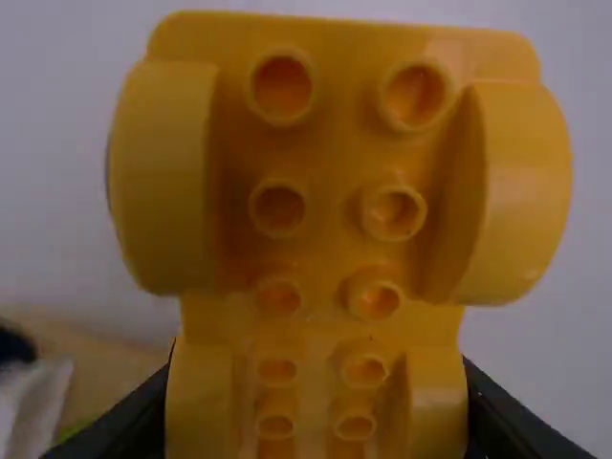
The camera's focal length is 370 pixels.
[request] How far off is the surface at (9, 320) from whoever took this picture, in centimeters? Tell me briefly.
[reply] In this image, the depth of the surface at (9, 320) is roughly 19.9 cm.
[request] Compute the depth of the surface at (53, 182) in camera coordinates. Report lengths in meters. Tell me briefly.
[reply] The surface at (53, 182) lies at roughly 0.193 m from the camera.
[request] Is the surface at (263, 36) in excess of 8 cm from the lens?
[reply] No.
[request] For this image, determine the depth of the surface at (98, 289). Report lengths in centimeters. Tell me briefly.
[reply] The z-distance from the camera to the surface at (98, 289) is 21.0 cm.
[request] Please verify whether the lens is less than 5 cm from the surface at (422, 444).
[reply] No.
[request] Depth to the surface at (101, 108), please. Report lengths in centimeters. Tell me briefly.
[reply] The range from the camera to the surface at (101, 108) is 18.4 cm.
